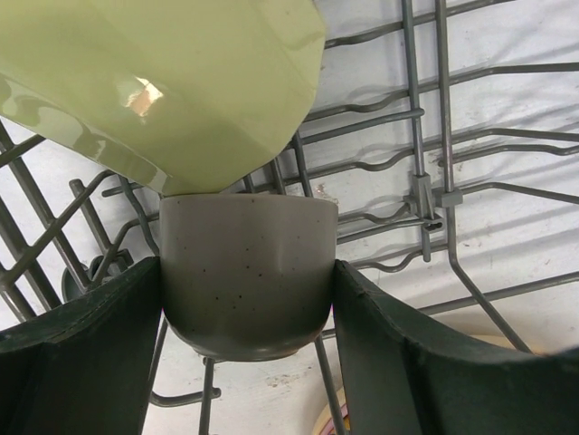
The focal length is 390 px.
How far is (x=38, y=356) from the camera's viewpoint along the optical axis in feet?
0.20

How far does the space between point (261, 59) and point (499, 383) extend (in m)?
0.08

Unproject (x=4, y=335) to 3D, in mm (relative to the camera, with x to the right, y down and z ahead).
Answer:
(-56, 23, 72)

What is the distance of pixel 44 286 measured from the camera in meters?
0.12

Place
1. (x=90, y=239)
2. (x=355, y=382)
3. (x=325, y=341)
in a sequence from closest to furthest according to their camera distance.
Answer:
(x=355, y=382)
(x=90, y=239)
(x=325, y=341)

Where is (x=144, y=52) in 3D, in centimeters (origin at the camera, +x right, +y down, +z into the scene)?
(-2.8, -3.2, 7.4)

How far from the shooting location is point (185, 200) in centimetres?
11.9

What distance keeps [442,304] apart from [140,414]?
0.639 ft

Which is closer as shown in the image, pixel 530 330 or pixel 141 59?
pixel 141 59

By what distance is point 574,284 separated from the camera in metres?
0.26

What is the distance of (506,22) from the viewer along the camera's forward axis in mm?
178

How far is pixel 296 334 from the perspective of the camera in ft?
0.40

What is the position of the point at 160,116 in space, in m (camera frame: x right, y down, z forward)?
(-0.029, -0.023, 0.086)

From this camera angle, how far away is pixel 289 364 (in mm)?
259

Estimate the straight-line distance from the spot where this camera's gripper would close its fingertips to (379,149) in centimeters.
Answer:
9.3

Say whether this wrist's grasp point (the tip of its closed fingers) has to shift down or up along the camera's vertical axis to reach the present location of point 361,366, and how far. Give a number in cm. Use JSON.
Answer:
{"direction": "down", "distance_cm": 1.9}

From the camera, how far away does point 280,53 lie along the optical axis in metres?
0.10

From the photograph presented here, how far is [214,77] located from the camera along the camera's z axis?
0.09 m

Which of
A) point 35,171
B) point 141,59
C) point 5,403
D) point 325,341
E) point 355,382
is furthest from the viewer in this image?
point 325,341

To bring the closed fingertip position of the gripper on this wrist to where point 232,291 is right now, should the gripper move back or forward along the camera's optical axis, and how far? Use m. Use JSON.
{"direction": "back", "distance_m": 0.032}

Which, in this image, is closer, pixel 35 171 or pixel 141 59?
pixel 141 59

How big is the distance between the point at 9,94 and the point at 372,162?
15.9 cm

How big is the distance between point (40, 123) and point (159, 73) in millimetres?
30

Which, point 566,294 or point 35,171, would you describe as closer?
point 35,171

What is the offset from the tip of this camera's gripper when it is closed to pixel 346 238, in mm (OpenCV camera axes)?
(46, -7, 67)

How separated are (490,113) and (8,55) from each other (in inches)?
7.82

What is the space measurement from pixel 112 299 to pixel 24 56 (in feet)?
0.19
